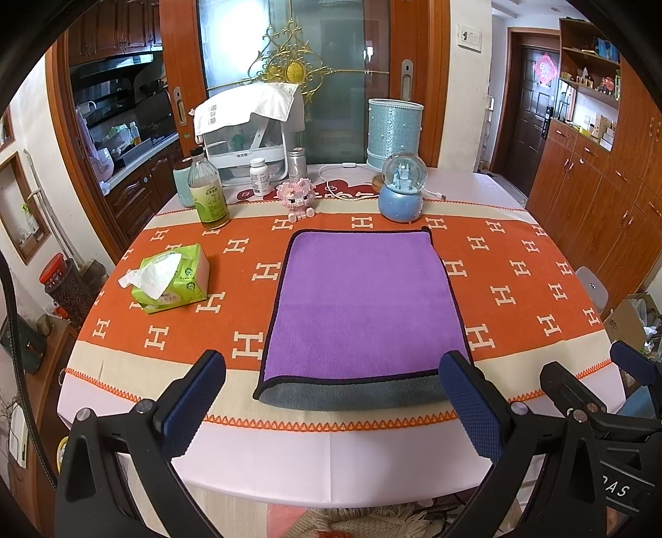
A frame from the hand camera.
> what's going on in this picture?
two black gripper arms are in front of a table in a home, with a purple cloth laid out on it and various household items around it.
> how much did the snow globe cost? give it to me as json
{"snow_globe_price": null, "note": "can't tell the price from the photo"}
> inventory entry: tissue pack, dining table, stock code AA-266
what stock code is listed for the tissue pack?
the stock code listed is AA-266.
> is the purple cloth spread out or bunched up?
it's spread out mostly flat, with the near edge turned over.
> What's the depth to the green-labelled bottle at 207,194? In cm, please.
Close to 49 centimetres.
